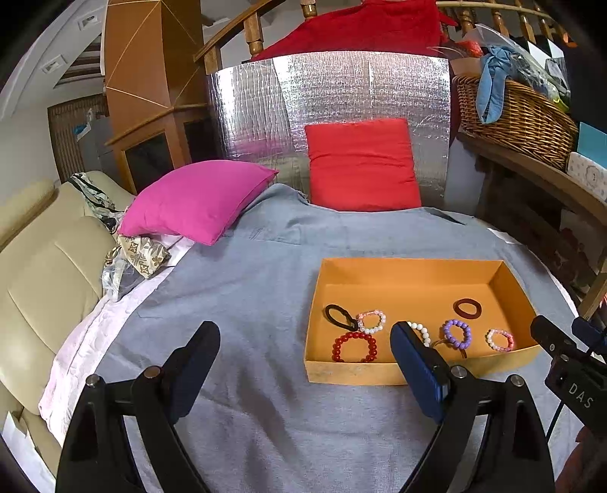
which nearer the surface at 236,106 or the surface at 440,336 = The surface at 440,336.
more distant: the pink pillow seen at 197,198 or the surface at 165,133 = The surface at 165,133.
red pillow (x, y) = 360,165
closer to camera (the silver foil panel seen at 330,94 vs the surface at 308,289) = The surface at 308,289.
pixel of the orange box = 398,270
